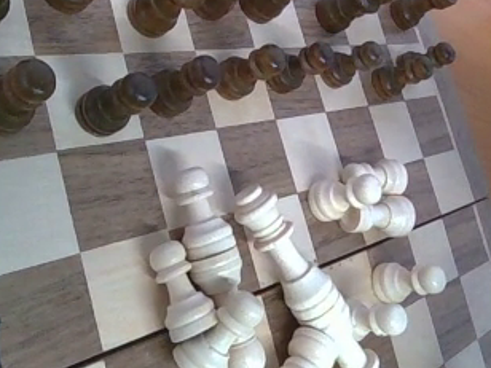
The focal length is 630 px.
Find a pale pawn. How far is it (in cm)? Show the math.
Location: (190, 316)
Edges: (163, 244), (197, 334)
Apparent size = √((197 - 163)² + (334 - 244)²) = 96 px
Physical size ≈ 2.7 cm
Distance from the camera = focal length · physical size / apparent size = 630 · 2.7 / 96 = 17.7 cm
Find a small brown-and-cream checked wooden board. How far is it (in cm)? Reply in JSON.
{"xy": [48, 215], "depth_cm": 17.3}
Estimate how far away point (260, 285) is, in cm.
21.5
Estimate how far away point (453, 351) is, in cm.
27.6
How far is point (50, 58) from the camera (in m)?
0.19
